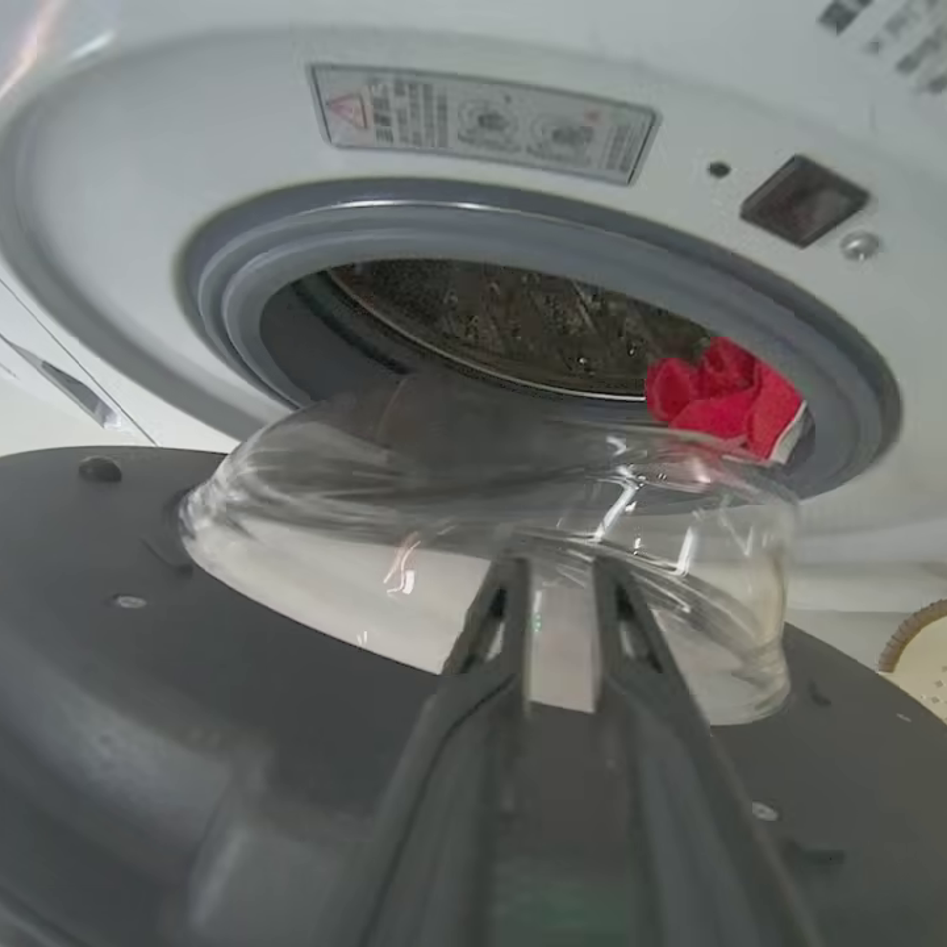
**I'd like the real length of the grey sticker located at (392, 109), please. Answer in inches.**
3.2 in

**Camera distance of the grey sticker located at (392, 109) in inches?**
6.1 in

